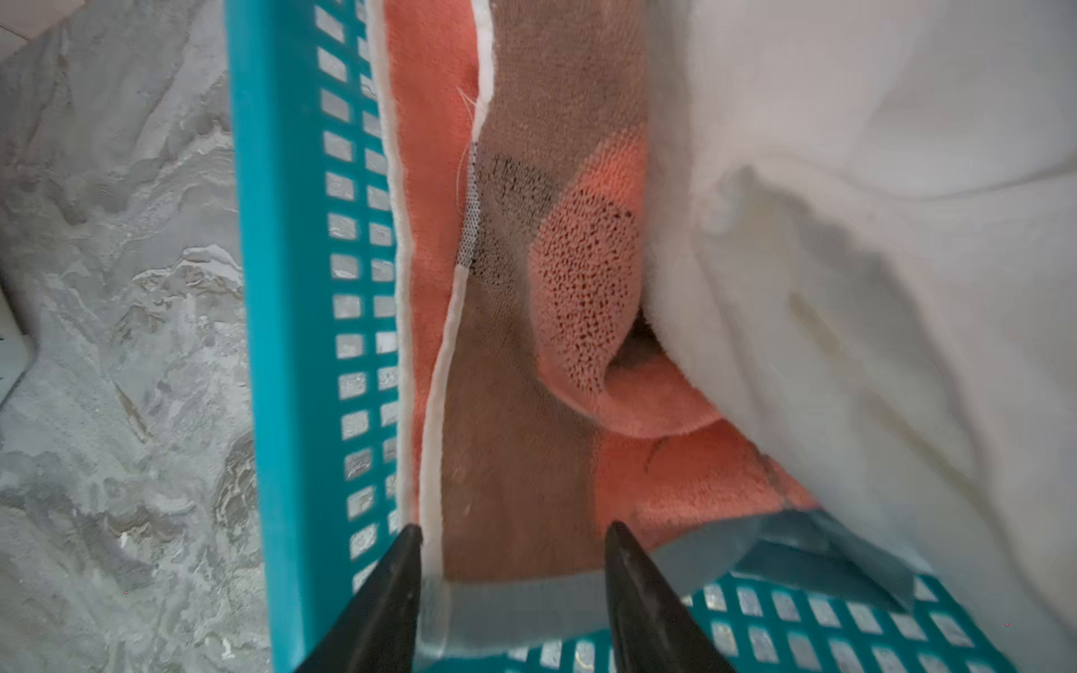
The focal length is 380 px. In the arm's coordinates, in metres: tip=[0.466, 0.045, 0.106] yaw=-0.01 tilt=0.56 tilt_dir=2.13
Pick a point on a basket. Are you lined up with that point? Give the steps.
Basket: pixel (292, 292)
Spot straight below the gripper: (570, 443)
Error right in the picture ≈ -0.051 m
Error up in the picture ≈ 0.059 m
Picture right, in the arm's axes = (cos(yaw), sin(yaw)) = (cos(-0.01), sin(-0.01)) = (1.000, -0.010)
Picture up, in the arm's axes = (-sin(yaw), cos(yaw)) = (0.010, 1.000)
Move = error right × picture right + error up × picture up = -0.051 × (1.000, -0.010) + 0.059 × (0.010, 1.000) = (-0.050, 0.060) m
New position = tip + move = (0.466, 0.045) + (-0.050, 0.060) = (0.416, 0.105) m
Distance to move = √((-0.050)² + 0.060²) = 0.078 m
Lined up (within 0.02 m)? 0.078 ≥ 0.02, so no
